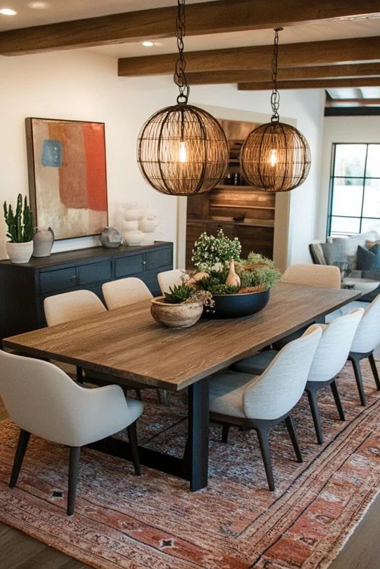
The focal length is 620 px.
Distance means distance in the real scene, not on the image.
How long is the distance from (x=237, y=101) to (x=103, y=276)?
11.9 ft

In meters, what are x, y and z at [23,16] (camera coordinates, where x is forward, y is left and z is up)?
(4.24, 1.15, 1.86)

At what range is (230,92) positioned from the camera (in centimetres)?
786

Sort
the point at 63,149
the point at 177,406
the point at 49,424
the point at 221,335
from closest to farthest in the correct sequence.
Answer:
the point at 49,424, the point at 221,335, the point at 177,406, the point at 63,149

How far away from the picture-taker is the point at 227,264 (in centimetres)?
399

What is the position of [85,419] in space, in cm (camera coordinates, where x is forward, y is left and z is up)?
(287, 49, -63)

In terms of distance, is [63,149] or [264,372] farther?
[63,149]

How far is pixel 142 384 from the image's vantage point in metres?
2.91

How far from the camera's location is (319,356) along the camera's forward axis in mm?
3634

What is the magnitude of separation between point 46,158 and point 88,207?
69cm

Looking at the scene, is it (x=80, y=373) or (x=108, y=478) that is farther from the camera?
(x=80, y=373)

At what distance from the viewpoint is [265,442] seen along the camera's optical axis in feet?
10.6

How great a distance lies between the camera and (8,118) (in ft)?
16.7

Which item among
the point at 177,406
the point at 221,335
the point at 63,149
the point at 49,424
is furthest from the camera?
the point at 63,149

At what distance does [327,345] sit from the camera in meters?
3.64

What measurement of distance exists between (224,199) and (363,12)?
23.4 ft

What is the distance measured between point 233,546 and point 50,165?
3.78 m

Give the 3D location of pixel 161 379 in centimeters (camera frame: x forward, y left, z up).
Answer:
(277, 13, -43)

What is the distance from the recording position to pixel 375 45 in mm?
4912

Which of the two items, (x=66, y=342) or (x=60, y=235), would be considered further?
(x=60, y=235)

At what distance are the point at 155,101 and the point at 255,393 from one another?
14.7 feet

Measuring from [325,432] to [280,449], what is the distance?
41cm

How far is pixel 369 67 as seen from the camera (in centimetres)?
621
